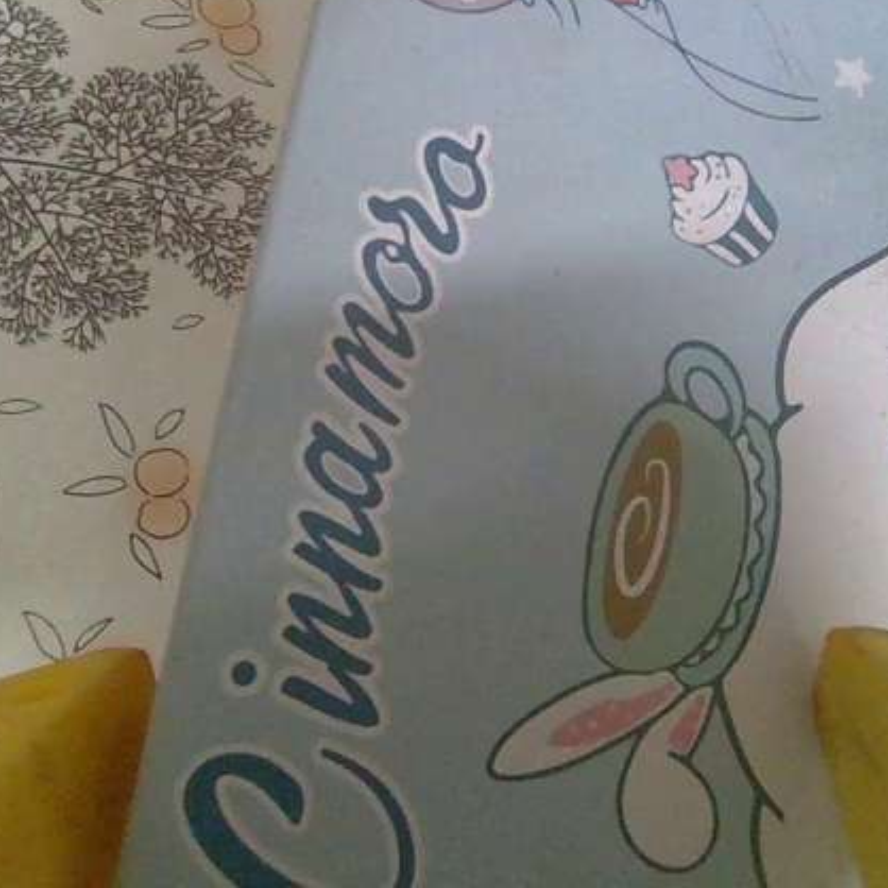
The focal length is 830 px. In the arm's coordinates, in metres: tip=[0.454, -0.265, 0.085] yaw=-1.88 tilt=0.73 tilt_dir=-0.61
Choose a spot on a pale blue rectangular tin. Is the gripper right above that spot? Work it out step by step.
Pale blue rectangular tin: pixel (483, 400)
Where the gripper would land: (484, 682)
Gap right in the picture ≈ -0.003 m
Gap up in the picture ≈ 0.029 m
Picture right, in the arm's axes = (cos(yaw), sin(yaw)) = (cos(-1.88), sin(-1.88)) = (-0.304, -0.953)
Picture up, in the arm's axes = (-sin(yaw), cos(yaw)) = (0.953, -0.304)
Move = gap right × picture right + gap up × picture up = -0.003 × (-0.304, -0.953) + 0.029 × (0.953, -0.304) = (0.029, -0.006) m
Goal = tip + move = (0.454, -0.265) + (0.029, -0.006) = (0.483, -0.271) m
Distance to move = √(0.029² + (-0.006)²) = 0.030 m
Lined up (within 0.02 m)? 0.030 ≥ 0.02, so no
